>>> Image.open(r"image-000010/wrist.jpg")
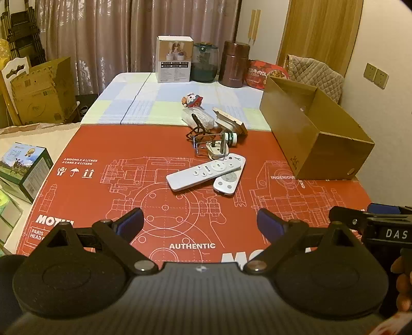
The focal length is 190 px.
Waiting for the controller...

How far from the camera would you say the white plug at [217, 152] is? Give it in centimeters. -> 41.6
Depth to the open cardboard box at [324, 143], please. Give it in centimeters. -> 33.4
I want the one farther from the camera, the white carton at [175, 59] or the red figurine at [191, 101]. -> white carton
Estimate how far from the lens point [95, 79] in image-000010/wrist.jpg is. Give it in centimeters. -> 151.3
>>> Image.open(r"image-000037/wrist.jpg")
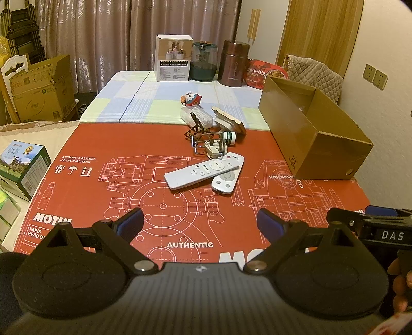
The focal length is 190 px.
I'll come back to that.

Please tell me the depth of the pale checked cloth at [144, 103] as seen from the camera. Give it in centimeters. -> 57.4
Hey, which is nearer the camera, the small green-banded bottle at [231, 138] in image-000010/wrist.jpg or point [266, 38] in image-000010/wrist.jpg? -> small green-banded bottle at [231, 138] in image-000010/wrist.jpg
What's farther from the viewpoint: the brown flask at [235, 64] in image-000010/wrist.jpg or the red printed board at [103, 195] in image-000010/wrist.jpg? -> brown flask
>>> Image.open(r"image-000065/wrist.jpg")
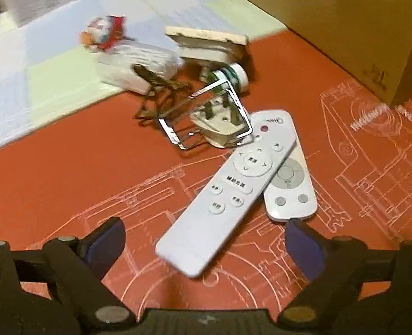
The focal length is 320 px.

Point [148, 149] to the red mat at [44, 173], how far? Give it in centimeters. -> 11.1
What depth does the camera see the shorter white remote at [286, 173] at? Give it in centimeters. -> 25.7
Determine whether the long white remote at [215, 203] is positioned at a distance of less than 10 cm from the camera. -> no
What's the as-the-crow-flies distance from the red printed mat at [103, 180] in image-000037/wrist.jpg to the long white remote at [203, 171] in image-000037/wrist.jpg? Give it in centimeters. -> 19.7
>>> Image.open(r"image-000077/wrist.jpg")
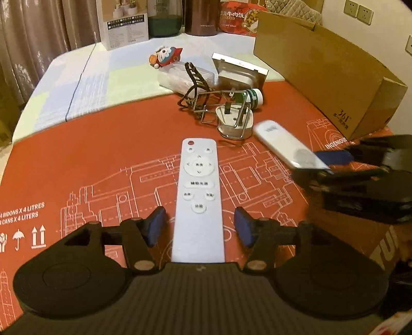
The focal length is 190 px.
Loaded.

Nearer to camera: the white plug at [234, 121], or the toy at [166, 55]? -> white plug
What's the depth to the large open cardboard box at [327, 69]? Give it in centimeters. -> 24.7
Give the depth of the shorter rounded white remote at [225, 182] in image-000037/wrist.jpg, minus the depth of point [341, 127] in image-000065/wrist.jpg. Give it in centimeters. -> 5.5
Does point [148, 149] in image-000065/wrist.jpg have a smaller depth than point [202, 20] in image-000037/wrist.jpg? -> yes
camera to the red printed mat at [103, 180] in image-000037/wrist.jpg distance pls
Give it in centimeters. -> 33.9
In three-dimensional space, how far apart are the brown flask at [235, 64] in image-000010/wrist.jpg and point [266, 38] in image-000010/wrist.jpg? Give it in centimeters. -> 41.8
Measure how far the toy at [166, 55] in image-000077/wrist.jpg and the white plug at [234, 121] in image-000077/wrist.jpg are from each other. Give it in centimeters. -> 20.9
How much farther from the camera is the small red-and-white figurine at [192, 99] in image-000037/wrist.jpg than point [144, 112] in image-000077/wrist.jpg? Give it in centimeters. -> 28.4
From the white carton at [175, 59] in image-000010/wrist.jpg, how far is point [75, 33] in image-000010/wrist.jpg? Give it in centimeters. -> 133.3
